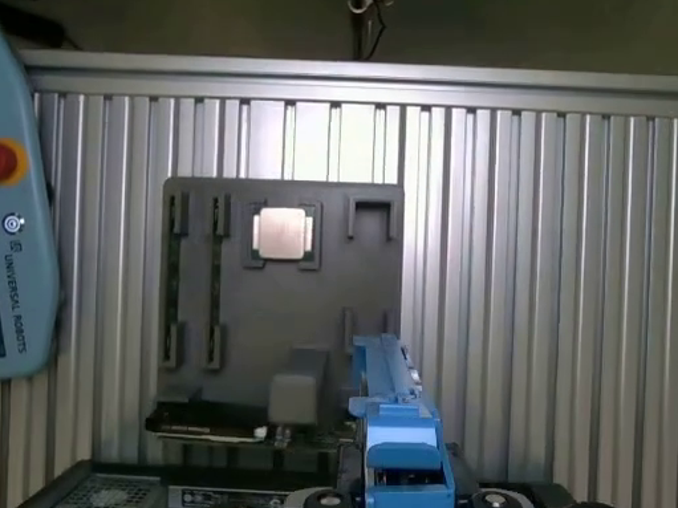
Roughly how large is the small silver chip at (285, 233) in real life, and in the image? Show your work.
True size ≈ 4.8 cm
Endpoints: (254, 233), (312, 233)
Size in the image = 312 - 254 = 58 px
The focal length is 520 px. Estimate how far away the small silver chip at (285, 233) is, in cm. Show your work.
Distance from the camera = focal length * true size / size in the image = 520 * 4.8 / 58 = 43.0 cm
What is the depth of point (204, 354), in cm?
42.6
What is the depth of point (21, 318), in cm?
41.5
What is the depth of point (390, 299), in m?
0.447
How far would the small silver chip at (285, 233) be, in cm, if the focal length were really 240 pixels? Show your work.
Distance from the camera = focal length * true size / size in the image = 240 * 4.8 / 58 = 19.9 cm
